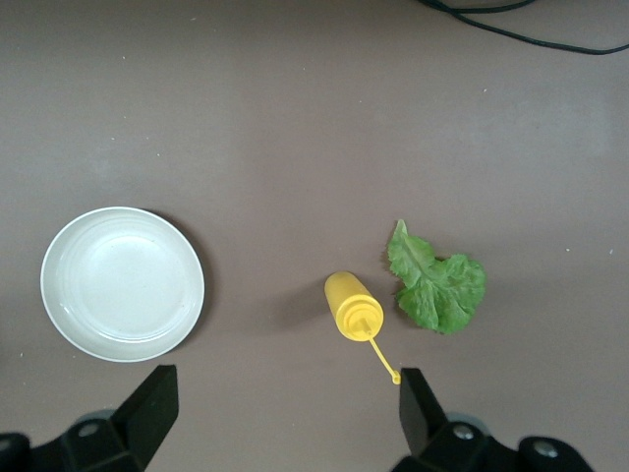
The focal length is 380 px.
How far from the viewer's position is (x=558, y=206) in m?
0.519

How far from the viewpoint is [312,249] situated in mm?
505

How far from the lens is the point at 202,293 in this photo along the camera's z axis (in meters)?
0.481

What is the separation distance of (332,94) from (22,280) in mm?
467

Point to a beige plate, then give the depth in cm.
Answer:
(123, 283), 49.1 cm

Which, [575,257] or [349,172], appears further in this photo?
[575,257]

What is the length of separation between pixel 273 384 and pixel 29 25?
0.545 meters

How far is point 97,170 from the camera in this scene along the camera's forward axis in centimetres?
47.8

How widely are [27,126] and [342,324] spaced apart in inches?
17.90

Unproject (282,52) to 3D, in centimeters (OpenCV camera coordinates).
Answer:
(-4.3, -23.2, 47.5)

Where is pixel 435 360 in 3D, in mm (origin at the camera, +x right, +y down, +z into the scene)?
(167, 173, 533)

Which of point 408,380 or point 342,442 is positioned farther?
point 342,442

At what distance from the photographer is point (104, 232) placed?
1.566 ft

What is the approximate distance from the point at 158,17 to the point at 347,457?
63.8 cm

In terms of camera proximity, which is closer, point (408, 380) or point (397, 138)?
point (408, 380)

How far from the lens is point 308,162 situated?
492 mm

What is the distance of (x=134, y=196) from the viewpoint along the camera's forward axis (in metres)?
0.484

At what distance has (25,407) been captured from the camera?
507 millimetres
